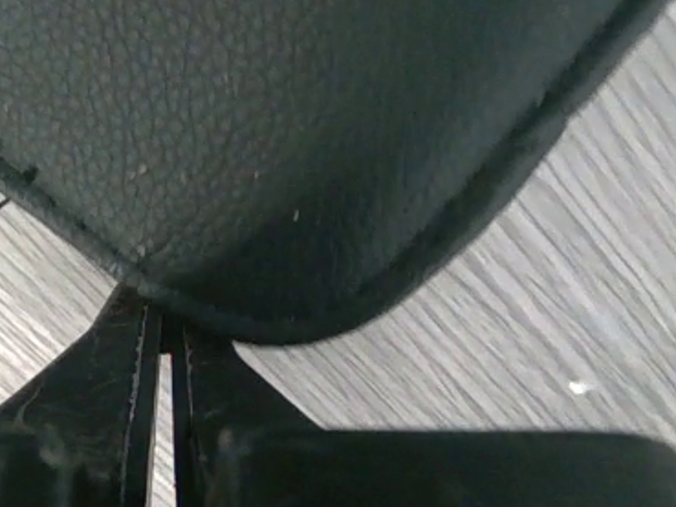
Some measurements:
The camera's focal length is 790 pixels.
closest between pixel (640, 64) and pixel (264, 194):
pixel (264, 194)
closest between pixel (325, 19) and pixel (345, 396):
pixel (325, 19)
estimated depth of pixel (206, 6) (centimetres):
10.4
point-to-point distance pixel (206, 6)–pixel (266, 244) (centimetres):
3.5
lens-to-pixel (266, 244) distance (centimetres):
11.5
pixel (52, 160) depth from viewpoint (centimetres):
10.9
